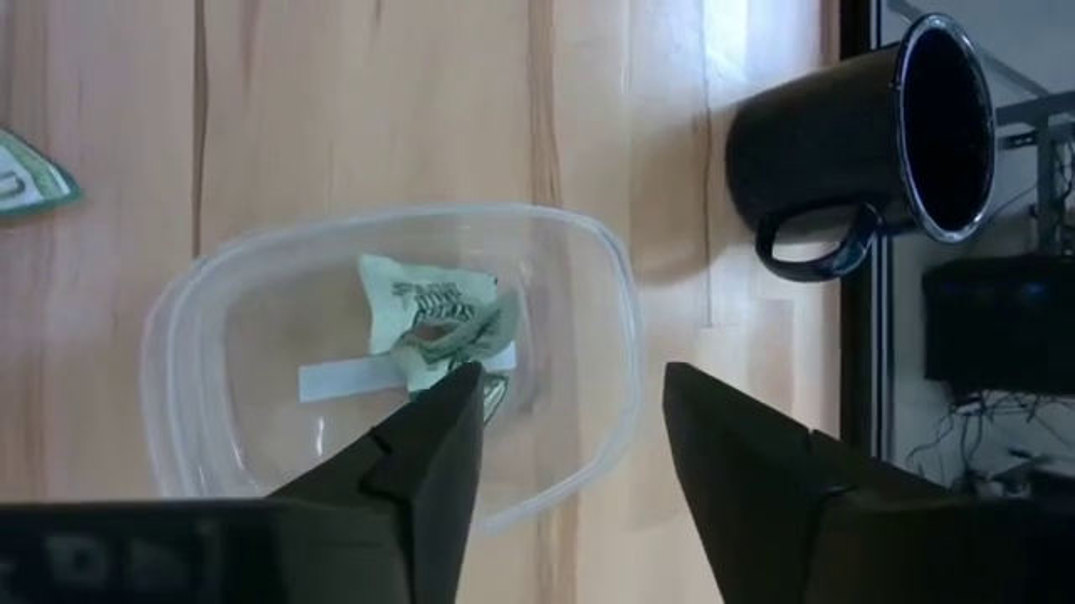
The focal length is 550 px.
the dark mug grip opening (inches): 3.3
